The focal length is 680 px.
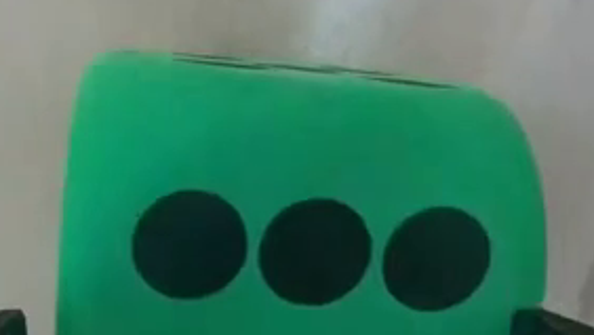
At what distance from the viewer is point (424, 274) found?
105 millimetres

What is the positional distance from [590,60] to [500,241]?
0.321 feet

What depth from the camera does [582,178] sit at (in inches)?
7.57

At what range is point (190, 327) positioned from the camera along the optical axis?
9.9 centimetres

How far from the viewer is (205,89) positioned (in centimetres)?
9.9

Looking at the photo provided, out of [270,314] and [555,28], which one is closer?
[270,314]

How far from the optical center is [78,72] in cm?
16.6

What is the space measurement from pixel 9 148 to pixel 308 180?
0.328ft

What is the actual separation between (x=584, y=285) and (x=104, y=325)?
0.149m

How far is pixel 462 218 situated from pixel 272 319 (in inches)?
1.26

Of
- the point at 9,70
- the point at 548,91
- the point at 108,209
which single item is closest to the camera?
the point at 108,209

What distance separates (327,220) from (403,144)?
0.052 ft

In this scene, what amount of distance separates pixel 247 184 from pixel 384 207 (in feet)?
0.068

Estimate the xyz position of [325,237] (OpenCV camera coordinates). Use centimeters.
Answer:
(0.4, 1.0, 10.1)

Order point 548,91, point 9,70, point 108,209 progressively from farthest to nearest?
point 548,91 → point 9,70 → point 108,209

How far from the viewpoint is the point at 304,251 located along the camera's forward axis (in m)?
0.101

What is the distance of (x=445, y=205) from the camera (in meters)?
0.105

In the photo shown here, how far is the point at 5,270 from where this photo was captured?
0.565ft

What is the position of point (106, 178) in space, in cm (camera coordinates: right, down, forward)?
(-2.7, 0.2, 9.6)

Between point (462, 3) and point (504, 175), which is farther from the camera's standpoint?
point (462, 3)

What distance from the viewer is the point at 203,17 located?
0.168m

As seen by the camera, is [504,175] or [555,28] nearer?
[504,175]

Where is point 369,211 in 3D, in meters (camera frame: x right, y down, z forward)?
(0.010, 0.007, 0.102)
